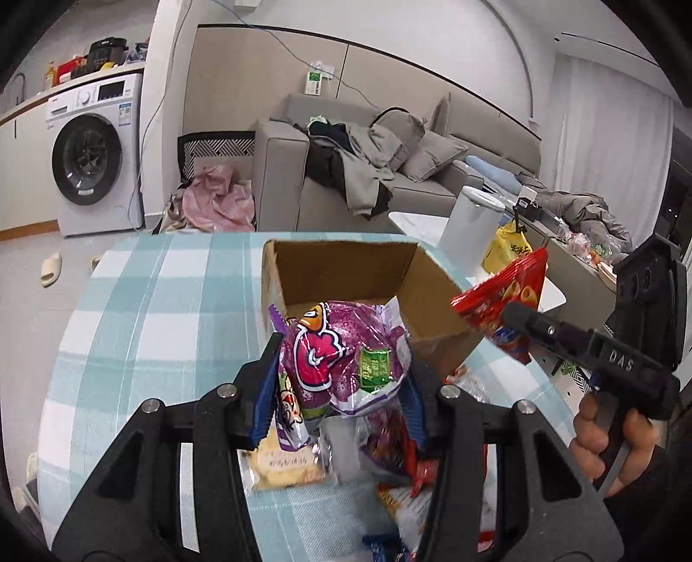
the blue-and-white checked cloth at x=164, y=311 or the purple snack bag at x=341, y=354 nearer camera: purple snack bag
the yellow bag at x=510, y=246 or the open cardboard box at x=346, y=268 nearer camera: open cardboard box
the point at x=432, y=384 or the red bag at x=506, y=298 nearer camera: point at x=432, y=384
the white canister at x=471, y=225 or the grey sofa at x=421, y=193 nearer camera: white canister
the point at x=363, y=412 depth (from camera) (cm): 8.8
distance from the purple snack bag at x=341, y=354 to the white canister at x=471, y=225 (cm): 64.3
